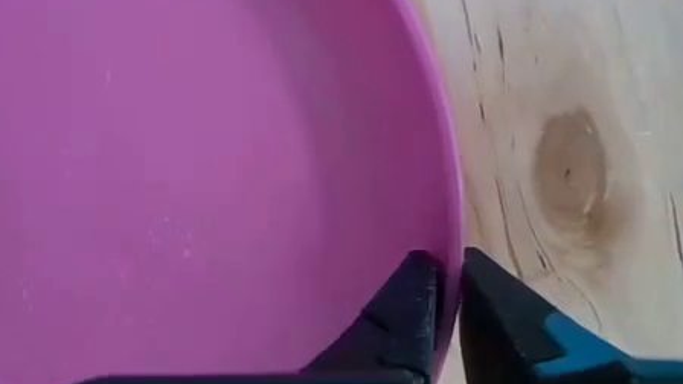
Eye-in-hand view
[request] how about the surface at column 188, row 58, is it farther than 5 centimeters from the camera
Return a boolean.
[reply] true
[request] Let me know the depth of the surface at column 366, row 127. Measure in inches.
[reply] 4.6
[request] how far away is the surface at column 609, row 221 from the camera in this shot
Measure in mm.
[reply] 111
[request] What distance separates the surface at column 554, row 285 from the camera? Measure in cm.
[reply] 11.7
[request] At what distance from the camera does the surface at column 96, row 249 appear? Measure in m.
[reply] 0.140
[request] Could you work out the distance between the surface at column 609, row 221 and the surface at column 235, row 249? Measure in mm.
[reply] 93
